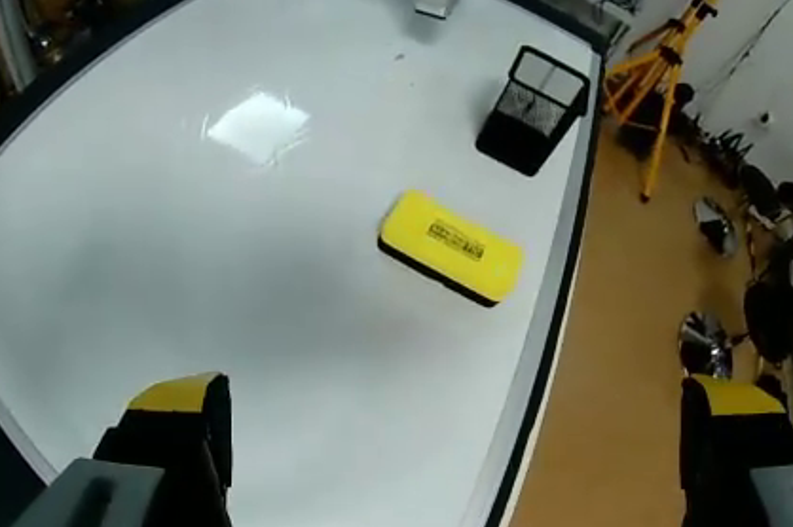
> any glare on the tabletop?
Yes, a bright reflection towards the upper left.
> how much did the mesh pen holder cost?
Can't tell the price of the mesh holder from a photo.
> Estimate the eraser seen at (450, 247)'s real width, not how big it looks in the image. Measure in centimeters. Roughly is fine.
It measures about 5 centimetres.
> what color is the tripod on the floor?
The tripod is yellow-orange.
> distance from camera to the eraser seen at (450, 247), in centimeters? Roughly is fine.
31 centimetres from the camera.
